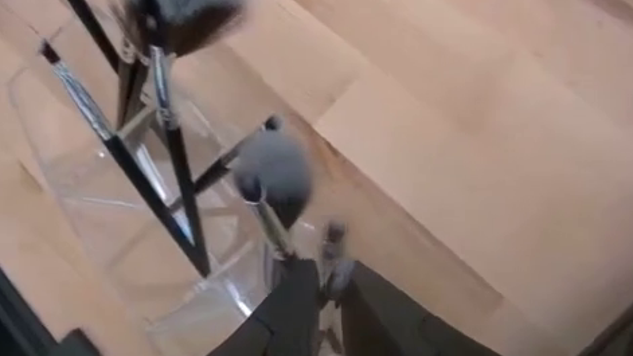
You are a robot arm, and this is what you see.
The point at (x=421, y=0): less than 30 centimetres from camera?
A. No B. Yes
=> B
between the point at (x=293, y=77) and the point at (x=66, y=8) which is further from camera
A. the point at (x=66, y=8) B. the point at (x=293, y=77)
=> A
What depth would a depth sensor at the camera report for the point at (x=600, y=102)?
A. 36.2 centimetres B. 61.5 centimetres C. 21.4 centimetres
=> C
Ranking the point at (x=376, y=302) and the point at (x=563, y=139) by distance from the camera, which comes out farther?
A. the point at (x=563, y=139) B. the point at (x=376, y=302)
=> A
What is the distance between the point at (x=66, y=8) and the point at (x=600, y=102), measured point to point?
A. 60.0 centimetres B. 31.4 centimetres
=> B
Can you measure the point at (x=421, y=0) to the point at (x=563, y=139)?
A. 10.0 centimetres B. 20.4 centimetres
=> A
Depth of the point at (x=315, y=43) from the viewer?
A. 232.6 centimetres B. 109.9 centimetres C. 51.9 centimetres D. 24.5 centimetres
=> D
